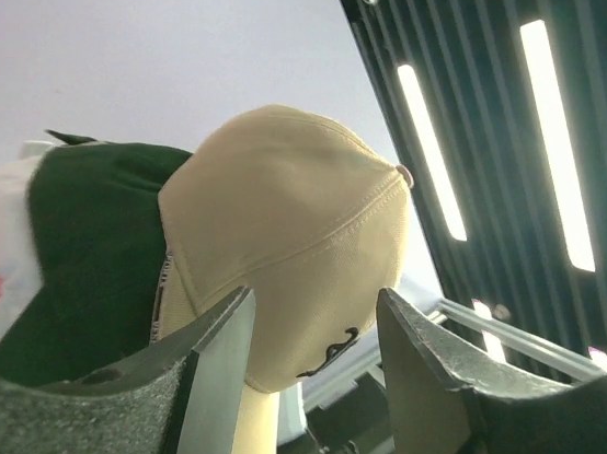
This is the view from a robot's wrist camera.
[request] Let me know whether the spot at column 437, row 162 is farther from the camera than 2 m.
[reply] Yes
[request] Tell me the distance between the camera and the spot at column 390, row 47. (in metres) No need to be exact.
[reply] 2.5 m
[request] The spot at column 531, row 207 closer than 4 m to the lens?
[reply] Yes
[request] Of the spot at column 490, row 437 and the spot at column 476, row 371, which lies nearer to the camera?
[reply] The spot at column 490, row 437
